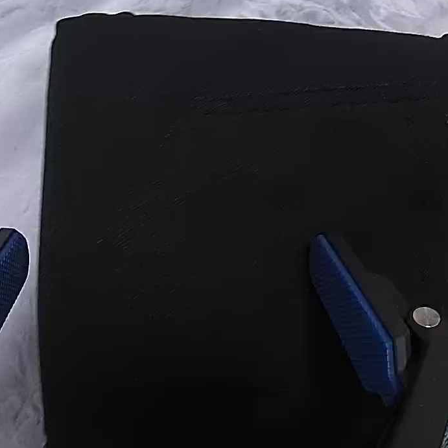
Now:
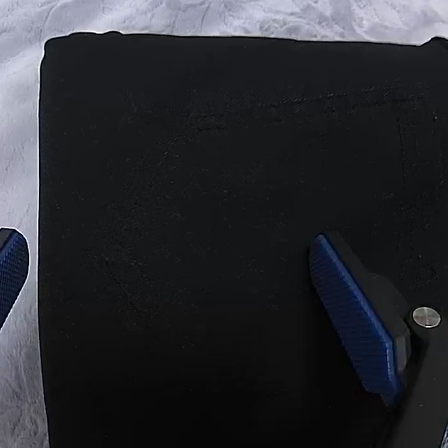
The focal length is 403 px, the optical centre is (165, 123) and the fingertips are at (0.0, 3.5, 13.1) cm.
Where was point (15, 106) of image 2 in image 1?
[26, 84]
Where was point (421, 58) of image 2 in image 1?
[439, 53]
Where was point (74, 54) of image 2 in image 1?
[86, 35]
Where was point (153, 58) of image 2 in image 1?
[167, 40]
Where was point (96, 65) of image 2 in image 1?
[109, 47]
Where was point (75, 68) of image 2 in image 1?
[86, 50]
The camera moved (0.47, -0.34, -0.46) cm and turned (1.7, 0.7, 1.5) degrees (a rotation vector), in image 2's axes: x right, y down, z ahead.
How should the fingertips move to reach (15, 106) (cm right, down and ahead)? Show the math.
Match in image 1: (26, 84)
Lens distortion: small
Without the rotation = (26, 84) rotated by (-1.7, -0.7, -1.5) degrees = (20, 100)
Disparity in y = 100 − 106 = -6 px, too small to triangulate
Depth by eye ≈ 20.2 cm
Right of the camera ≈ -7.9 cm
Down from the camera ≈ -0.9 cm
From the fingertips = (right, down, depth) − fingertips = (-7.9, -0.9, 20.2) − (0.0, 3.5, 13.1) = (-7.9, -4.4, 7.1) cm
Would the fingertips close on that exact spot? no
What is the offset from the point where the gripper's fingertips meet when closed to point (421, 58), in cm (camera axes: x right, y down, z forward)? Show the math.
Match in image 1: (439, 53)
Lens distortion: too large to triangulate
Depth by eye ≈ 16.3 cm
Right of the camera ≈ 12.3 cm
Down from the camera ≈ -3.1 cm
From the fingertips = (right, down, depth) − fingertips = (12.3, -3.1, 16.3) − (0.0, 3.5, 13.1) = (12.3, -6.6, 3.2) cm
Would the fingertips close on that exact spot? no
